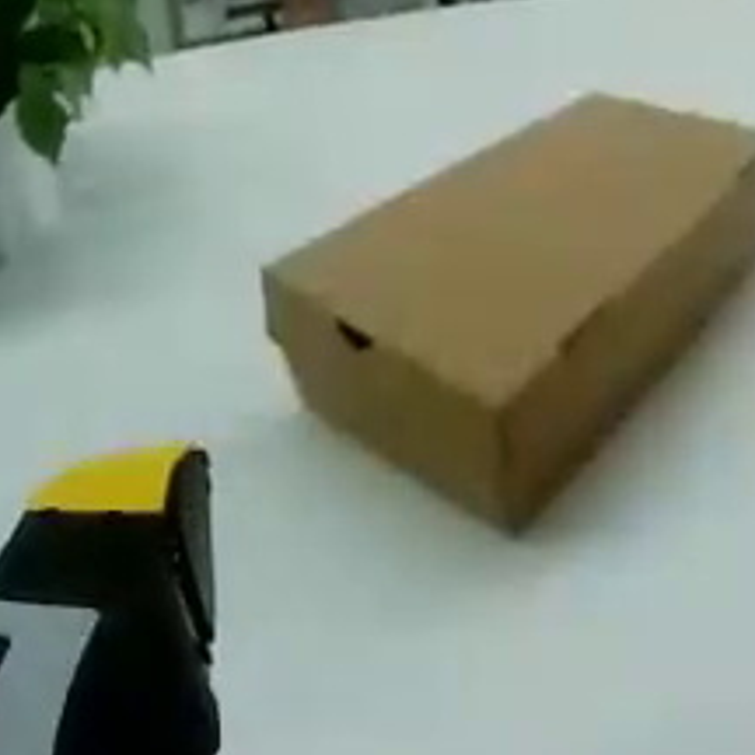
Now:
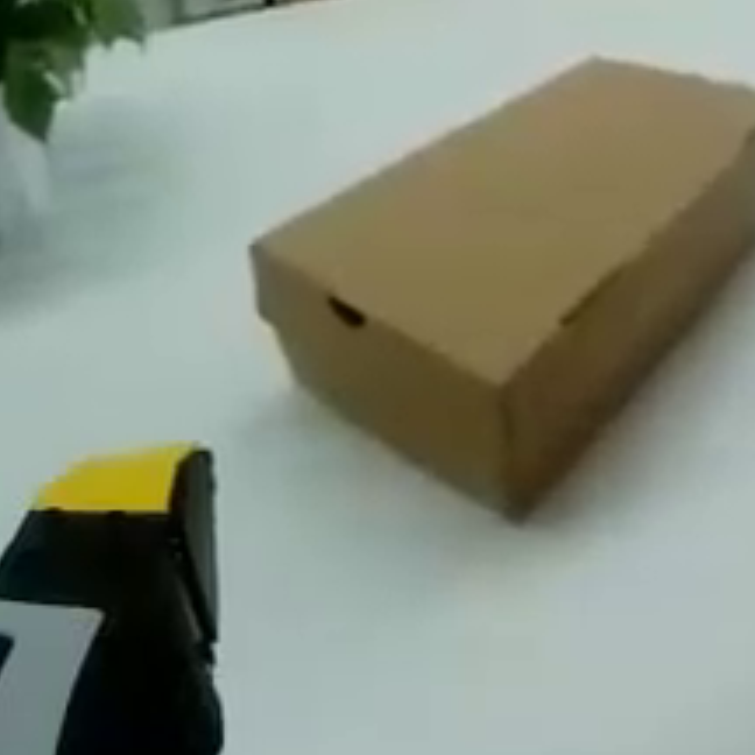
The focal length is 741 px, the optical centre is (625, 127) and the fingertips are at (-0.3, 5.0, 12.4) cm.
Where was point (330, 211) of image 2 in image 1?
[338, 239]
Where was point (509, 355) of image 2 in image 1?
[507, 377]
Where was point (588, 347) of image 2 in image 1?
[584, 371]
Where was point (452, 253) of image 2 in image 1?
[455, 281]
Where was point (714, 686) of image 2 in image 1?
[705, 693]
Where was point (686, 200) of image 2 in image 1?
[679, 232]
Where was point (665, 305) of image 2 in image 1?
[659, 332]
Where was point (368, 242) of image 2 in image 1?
[374, 268]
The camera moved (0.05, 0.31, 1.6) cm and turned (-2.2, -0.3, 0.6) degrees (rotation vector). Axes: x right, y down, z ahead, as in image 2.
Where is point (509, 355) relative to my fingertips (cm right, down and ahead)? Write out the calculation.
In image 1: (507, 377)
Lens distortion: small
With the camera's turn undone = (507, 377) rotated by (2.2, 0.3, -0.6) degrees = (515, 347)
Disparity in y = 347 - 355 = -8 px, too small to triangulate
Depth ≈ 25.4 cm
Right of the camera ≈ -4.2 cm
Down from the camera ≈ 8.2 cm
Offset = (right, down, depth) - fingertips = (-4.2, 8.2, 25.4) - (-0.3, 5.0, 12.4) = (-3.9, 3.2, 13.0) cm
Between the fingers? no
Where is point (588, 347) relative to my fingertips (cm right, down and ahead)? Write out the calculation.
In image 1: (584, 371)
Lens distortion: small
With the camera's turn undone = (584, 371) rotated by (2.2, 0.3, -0.6) degrees = (591, 340)
Disparity in y = 340 - 347 = -7 px, too small to triangulate
Depth ≈ 29.6 cm
Right of the camera ≈ -1.5 cm
Down from the camera ≈ 9.1 cm
Offset = (right, down, depth) - fingertips = (-1.5, 9.1, 29.6) - (-0.3, 5.0, 12.4) = (-1.2, 4.1, 17.2) cm
Between the fingers? no
